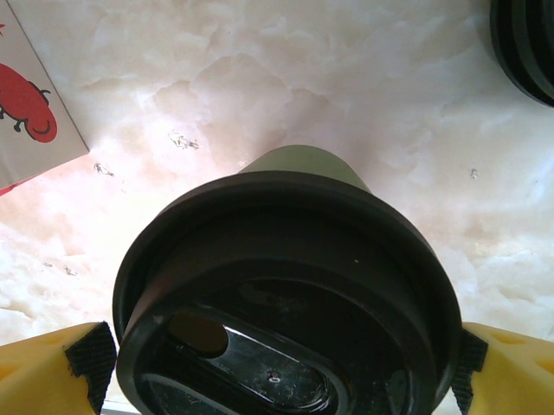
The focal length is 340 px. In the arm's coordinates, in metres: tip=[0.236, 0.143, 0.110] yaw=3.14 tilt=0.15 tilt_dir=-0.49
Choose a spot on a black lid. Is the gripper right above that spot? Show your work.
Black lid: pixel (286, 285)
Where the gripper would land: (279, 339)
Gap right in the image ≈ 0.004 m
Gap up in the image ≈ 0.029 m
Image right, in the arm's axes = (cos(yaw), sin(yaw)) = (cos(3.14), sin(3.14)) = (-1.000, 0.002)
Image up, in the arm's axes = (-sin(yaw), cos(yaw)) = (-0.002, -1.000)
Move = gap right × image right + gap up × image up = 0.004 × (-1.000, 0.002) + 0.029 × (-0.002, -1.000) = (-0.004, -0.029) m
New position = tip + move = (0.236, 0.143) + (-0.004, -0.029) = (0.232, 0.114) m
Length of the move = √((-0.004)² + (-0.029)²) = 0.029 m
Lined up (within 0.02 m)? 0.029 ≥ 0.02, so no
